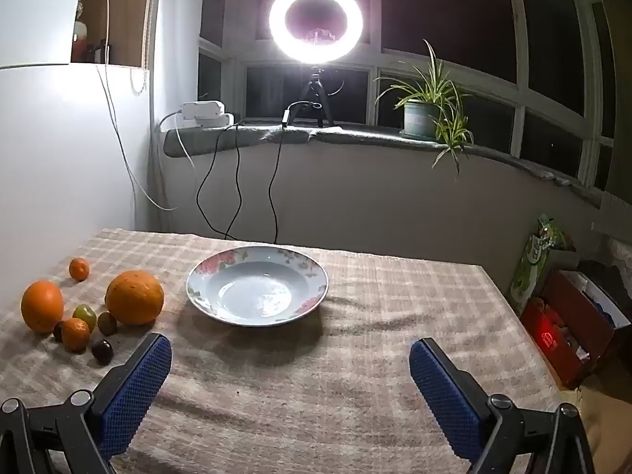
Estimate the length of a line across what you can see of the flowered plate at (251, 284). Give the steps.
Physical span ≈ 17.5 cm
Edge pixels: (187, 286), (327, 286)
Span in the image = 327 - 187 = 140 px
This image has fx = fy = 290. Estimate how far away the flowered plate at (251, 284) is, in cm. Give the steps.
Depth = focal length × physical span / span in the image = 290 × 17.5 / 140 = 36.2 cm
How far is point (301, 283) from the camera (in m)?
0.383
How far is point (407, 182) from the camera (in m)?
0.692
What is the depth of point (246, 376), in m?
0.257
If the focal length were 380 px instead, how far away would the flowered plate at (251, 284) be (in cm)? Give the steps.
Depth = focal length × physical span / span in the image = 380 × 17.5 / 140 = 47.5 cm
